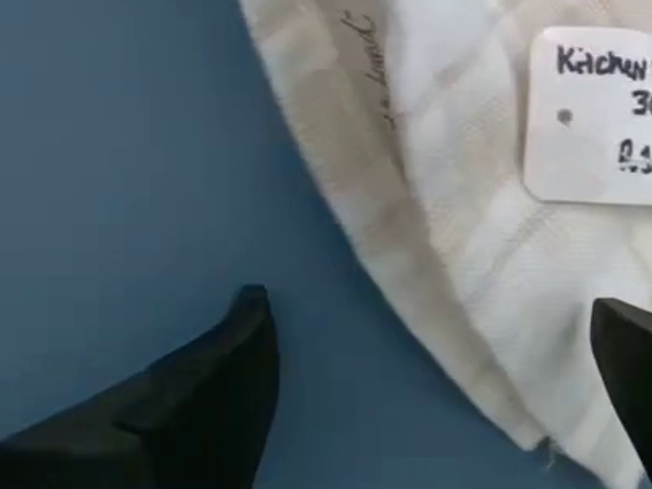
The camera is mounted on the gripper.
Question: Give me the depth of the small label at pixel (609, 115).
Answer: 109mm

Question: how far between the surface at (484, 318) and the small label at pixel (609, 115)
Answer: 53mm

Question: What distance separates the surface at (457, 368) from the camera?
Answer: 112mm

Question: Need depth of the surface at (331, 362) from the camera.
Answer: 112mm

Question: Please give distance of the surface at (457, 368) from the surface at (331, 362).
Answer: 27mm

Question: Any idea how far the surface at (349, 155) is from the surface at (178, 76)?
Answer: 37mm

